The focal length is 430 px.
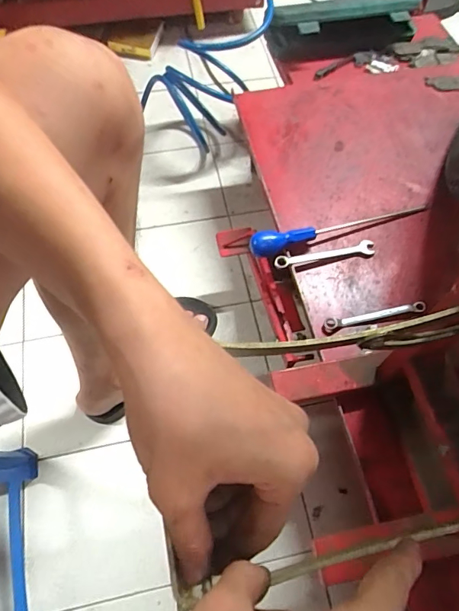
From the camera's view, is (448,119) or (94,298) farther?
(448,119)

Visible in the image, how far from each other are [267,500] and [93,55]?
29.5cm

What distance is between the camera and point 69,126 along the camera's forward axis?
0.284 m

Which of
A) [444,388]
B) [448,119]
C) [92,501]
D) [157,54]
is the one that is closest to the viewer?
[444,388]

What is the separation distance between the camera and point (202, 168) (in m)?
0.896

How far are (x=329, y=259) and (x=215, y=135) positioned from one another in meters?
0.478

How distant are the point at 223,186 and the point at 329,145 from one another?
0.886 feet

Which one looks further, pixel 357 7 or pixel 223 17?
pixel 223 17

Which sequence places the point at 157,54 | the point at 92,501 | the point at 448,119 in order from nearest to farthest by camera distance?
the point at 92,501, the point at 448,119, the point at 157,54

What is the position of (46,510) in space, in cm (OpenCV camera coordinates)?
(-26.5, 29.6, 62.2)

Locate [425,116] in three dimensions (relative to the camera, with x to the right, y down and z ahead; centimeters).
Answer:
(31.4, -30.3, 68.8)

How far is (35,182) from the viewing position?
0.197 m

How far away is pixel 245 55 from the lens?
39.83 inches

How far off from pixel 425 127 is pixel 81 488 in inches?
29.91

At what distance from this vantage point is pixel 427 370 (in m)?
0.413

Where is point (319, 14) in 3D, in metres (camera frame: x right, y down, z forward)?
(0.148, -0.482, 0.713)

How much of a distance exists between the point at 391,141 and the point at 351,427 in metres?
0.442

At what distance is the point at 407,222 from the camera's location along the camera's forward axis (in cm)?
61.9

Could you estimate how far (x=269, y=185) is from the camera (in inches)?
26.05

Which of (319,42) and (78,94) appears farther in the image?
(319,42)

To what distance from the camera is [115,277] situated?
0.602 ft

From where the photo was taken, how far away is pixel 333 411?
0.669 metres

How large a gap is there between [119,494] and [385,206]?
56.9 centimetres
